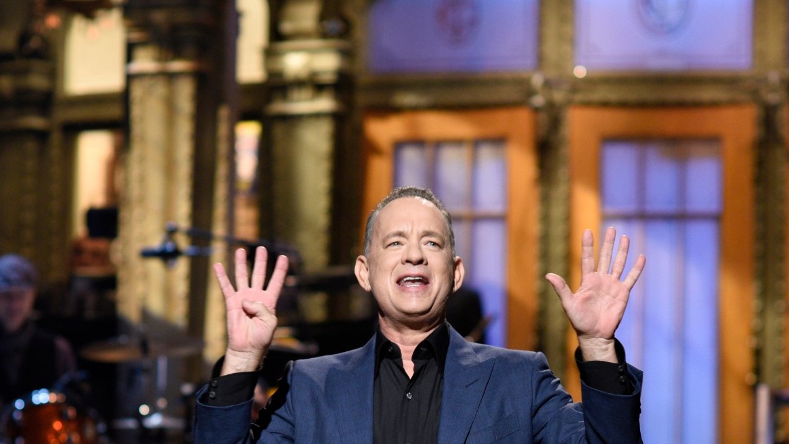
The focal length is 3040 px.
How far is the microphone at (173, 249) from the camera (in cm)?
1325.0
